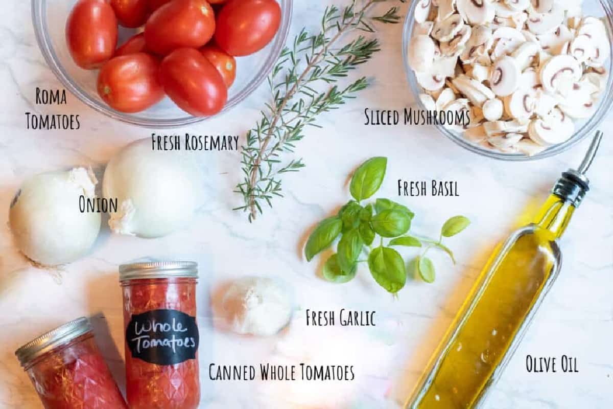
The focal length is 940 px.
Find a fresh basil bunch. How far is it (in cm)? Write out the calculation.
Location: (367, 231)
Endpoints: (316, 225), (450, 250)
Size in pixels = sqrt((450 - 316)**2 + (250 - 225)**2) = 136 px
Real size ~ 12.6 cm
Depth = focal length * real size / size in pixels = 940 * 12.6 / 136 = 87.1 cm
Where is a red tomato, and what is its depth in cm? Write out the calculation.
Location: (193, 83)
Endpoints: (167, 55), (219, 110)
Size in pixels = sqrt((219 - 167)**2 + (110 - 55)**2) = 76 px
Real size ~ 6.4 cm
Depth = focal length * real size / size in pixels = 940 * 6.4 / 76 = 79.2 cm
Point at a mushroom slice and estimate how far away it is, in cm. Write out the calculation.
Location: (551, 129)
Endpoints: (528, 135), (573, 123)
Size in pixels = sqrt((573 - 528)**2 + (135 - 123)**2) = 47 px
Real size ~ 4.1 cm
Depth = focal length * real size / size in pixels = 940 * 4.1 / 47 = 82.0 cm
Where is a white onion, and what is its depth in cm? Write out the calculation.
Location: (55, 218)
Endpoints: (40, 264), (70, 171)
Size in pixels = sqrt((70 - 40)**2 + (264 - 171)**2) = 98 px
Real size ~ 8.9 cm
Depth = focal length * real size / size in pixels = 940 * 8.9 / 98 = 85.4 cm
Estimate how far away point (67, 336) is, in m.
0.822
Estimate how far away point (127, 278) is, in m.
0.833
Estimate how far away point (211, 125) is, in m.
0.893
